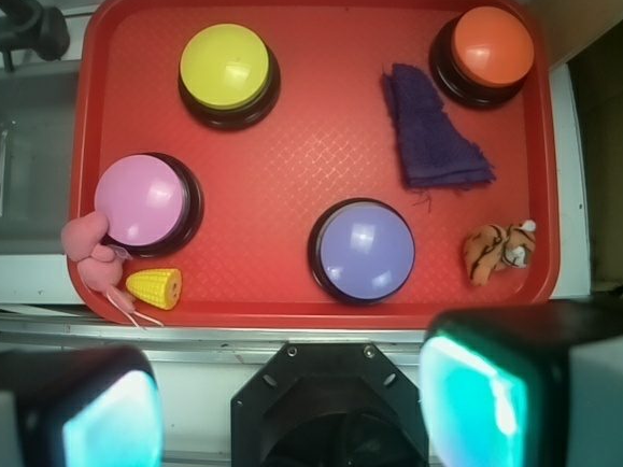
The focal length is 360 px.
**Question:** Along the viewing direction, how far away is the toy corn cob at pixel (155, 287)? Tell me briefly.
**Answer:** About 261 mm from the camera.

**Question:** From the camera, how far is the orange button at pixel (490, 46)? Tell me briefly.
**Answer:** Close to 279 mm.

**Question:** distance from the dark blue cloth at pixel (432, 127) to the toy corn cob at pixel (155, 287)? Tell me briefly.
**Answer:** 252 mm

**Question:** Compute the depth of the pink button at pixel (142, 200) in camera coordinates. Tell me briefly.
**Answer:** 258 mm, roughly.

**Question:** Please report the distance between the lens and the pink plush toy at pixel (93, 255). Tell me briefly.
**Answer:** Roughly 254 mm from the viewpoint.

